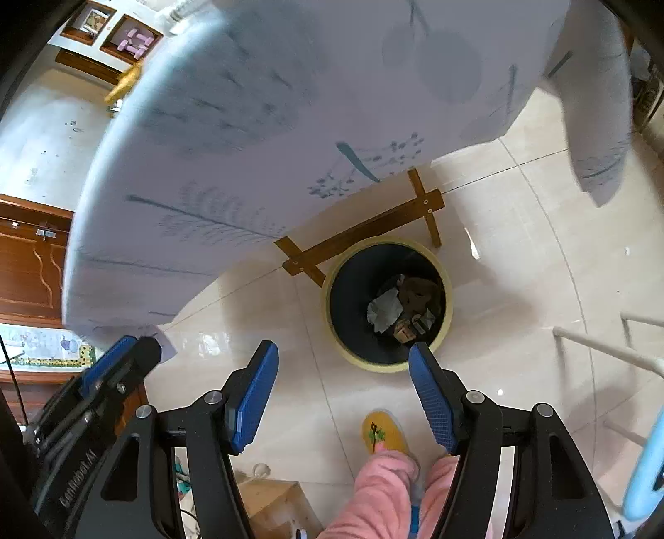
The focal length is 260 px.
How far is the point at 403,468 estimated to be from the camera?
0.473 meters

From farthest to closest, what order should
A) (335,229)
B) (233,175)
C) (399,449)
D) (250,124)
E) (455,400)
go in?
(335,229) > (399,449) > (233,175) > (250,124) > (455,400)

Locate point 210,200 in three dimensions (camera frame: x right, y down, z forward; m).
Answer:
(-0.075, -0.047, 0.128)

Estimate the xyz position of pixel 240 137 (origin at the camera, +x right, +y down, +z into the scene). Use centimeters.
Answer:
(-4.6, -6.7, 9.7)

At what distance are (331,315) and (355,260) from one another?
0.123 m

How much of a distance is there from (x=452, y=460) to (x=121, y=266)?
700mm

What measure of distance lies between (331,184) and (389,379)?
634 mm

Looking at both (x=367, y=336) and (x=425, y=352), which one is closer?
(x=425, y=352)

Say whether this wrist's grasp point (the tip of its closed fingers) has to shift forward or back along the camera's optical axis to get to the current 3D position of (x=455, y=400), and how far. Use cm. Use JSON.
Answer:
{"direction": "back", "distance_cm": 5.8}

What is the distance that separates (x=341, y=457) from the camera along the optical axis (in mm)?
700

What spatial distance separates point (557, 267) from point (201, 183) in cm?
75.9

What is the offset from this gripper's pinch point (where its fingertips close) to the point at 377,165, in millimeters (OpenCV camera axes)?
(23, -113, 24)

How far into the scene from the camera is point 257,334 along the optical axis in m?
0.892

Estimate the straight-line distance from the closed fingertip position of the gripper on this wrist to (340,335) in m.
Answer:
0.373

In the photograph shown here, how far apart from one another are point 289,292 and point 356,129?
0.758 meters

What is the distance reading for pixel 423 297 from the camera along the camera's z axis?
0.588 metres

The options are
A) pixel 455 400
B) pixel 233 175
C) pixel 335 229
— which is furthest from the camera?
pixel 335 229

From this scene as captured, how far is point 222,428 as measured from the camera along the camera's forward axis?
0.064 metres

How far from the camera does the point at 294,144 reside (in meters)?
0.114

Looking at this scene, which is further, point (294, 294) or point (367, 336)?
point (294, 294)

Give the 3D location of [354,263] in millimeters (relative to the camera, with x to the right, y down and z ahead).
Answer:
(29, -39, 536)

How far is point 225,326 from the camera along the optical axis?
964mm

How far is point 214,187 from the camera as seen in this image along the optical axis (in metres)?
0.121

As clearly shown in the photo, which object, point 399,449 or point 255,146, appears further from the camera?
point 399,449

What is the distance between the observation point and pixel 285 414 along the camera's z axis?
2.644 feet

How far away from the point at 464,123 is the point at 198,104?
0.154 meters

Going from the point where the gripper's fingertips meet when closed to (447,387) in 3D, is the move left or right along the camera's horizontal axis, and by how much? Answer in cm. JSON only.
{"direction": "right", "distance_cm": 3.6}
